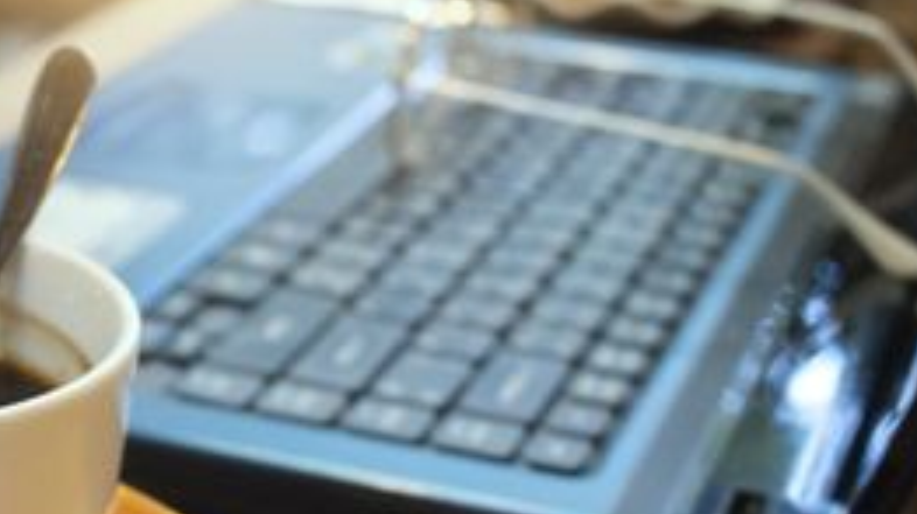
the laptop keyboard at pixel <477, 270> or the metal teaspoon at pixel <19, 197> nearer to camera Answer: The metal teaspoon
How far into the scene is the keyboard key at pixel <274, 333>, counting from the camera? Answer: 63.4 centimeters
